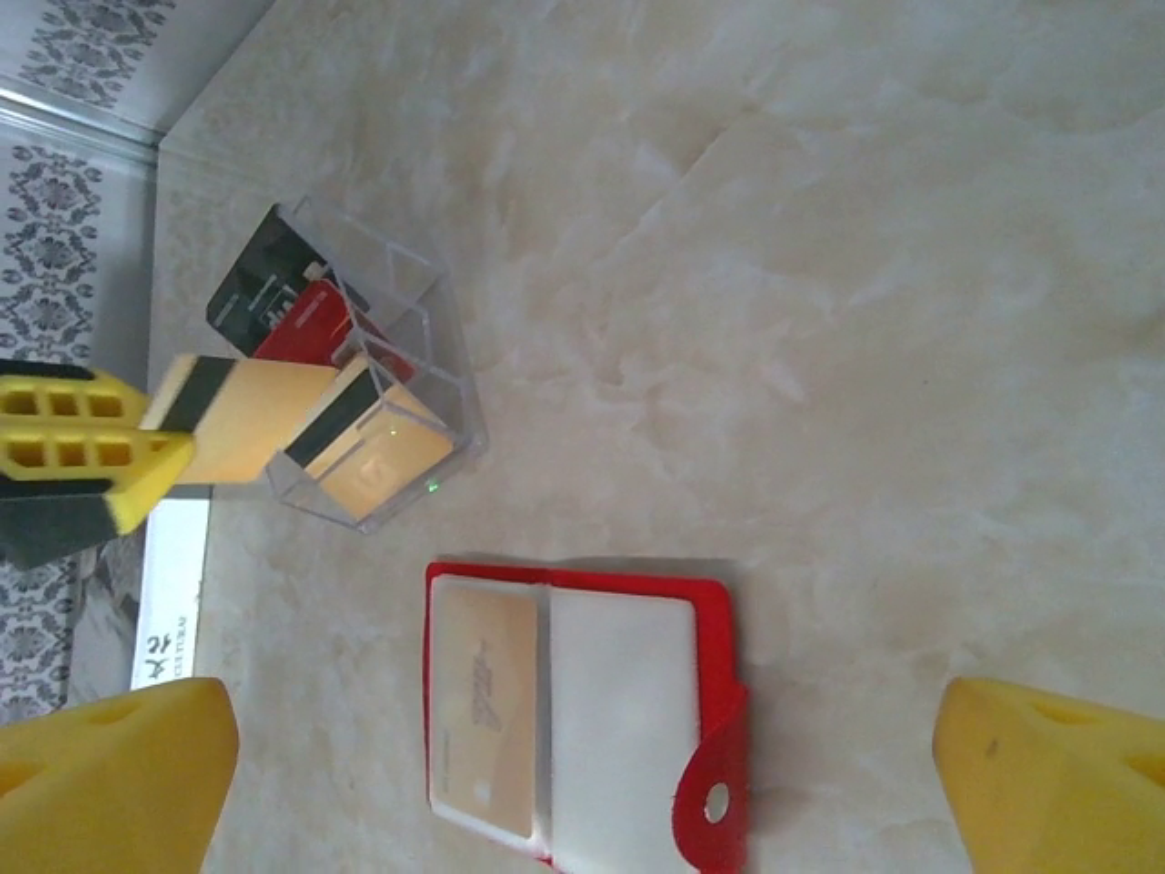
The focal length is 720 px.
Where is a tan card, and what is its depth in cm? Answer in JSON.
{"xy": [488, 701], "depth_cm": 27.2}
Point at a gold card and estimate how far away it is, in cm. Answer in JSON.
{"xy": [275, 414], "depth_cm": 27.7}
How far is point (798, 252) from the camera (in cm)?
21.1
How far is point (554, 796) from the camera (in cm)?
24.8
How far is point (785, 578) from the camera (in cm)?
20.7
